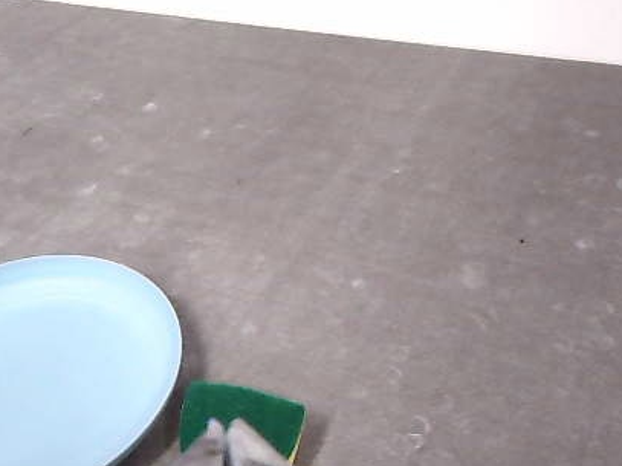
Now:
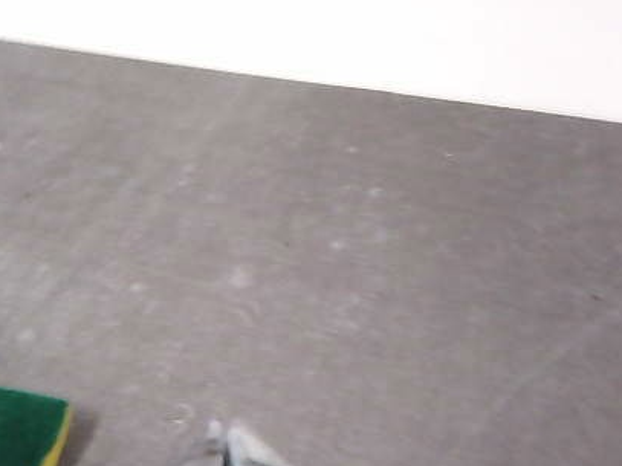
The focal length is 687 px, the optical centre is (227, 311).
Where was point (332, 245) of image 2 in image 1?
[577, 244]
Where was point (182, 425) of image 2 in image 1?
[419, 439]
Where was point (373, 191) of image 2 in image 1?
[621, 183]
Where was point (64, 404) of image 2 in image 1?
[301, 407]
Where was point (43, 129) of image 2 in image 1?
[250, 112]
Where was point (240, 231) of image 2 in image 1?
[467, 225]
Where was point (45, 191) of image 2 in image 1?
[256, 178]
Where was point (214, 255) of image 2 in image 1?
[440, 252]
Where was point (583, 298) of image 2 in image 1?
out of view
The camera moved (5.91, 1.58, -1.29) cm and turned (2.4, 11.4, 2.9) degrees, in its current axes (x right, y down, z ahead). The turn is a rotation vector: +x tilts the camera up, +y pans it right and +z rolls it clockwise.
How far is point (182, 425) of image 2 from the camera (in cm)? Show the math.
In image 1: (419, 439)
Lens distortion: small
Corrected for the turn = (419, 439) rotated by (-2.4, -11.4, -2.9) degrees = (285, 458)
Shift in x = 285 - 182 = 103 px
Pixels from centre = 285 - 227 = 58 px
Depth = (focal length · move right - pixels from centre · move ahead) / shift = (687 · 5.91 - 58 · (-1.29)) / 103 = (4060.17 - (-74.82)) / 103 = 4134.99 / 103 = 40.1 cm
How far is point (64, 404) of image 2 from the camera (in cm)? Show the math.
In image 1: (301, 407)
Lens distortion: small
Corrected for the turn = (301, 407) rotated by (-2.4, -11.4, -2.9) degrees = (169, 436)
Shift in x = 169 - 64 = 105 px
Pixels from centre = 169 - 227 = -58 px
Depth = (focal length · move right - pixels from centre · move ahead) / shift = (687 · 5.91 - (-58) · (-1.29)) / 105 = (4060.17 - 74.82) / 105 = 3985.35 / 105 = 38.0 cm
